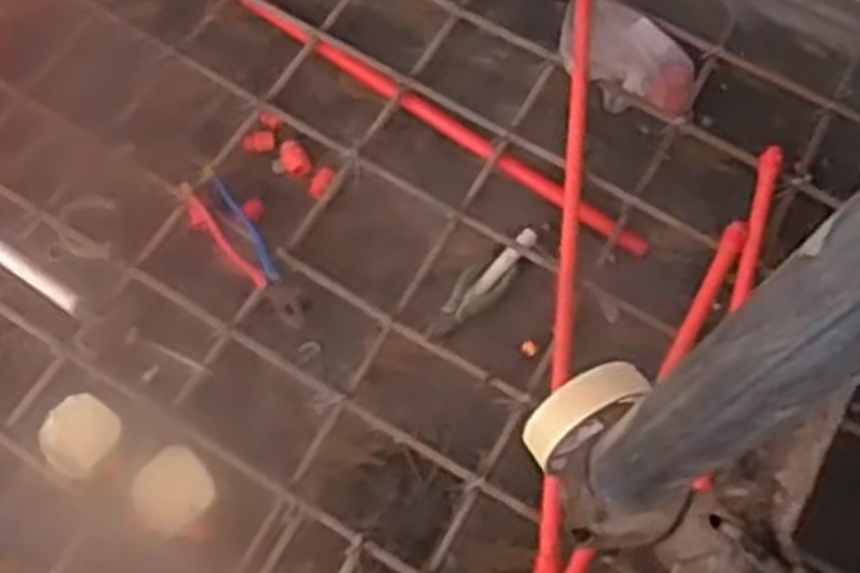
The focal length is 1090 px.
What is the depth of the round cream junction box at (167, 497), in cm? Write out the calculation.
Edge pixels: (171, 445), (171, 538)
True size ≈ 11.2 cm
Size in the image = 538 - 445 = 93 px
Depth = focal length × true size / size in the image = 1090 × 11.2 / 93 = 131.3 cm
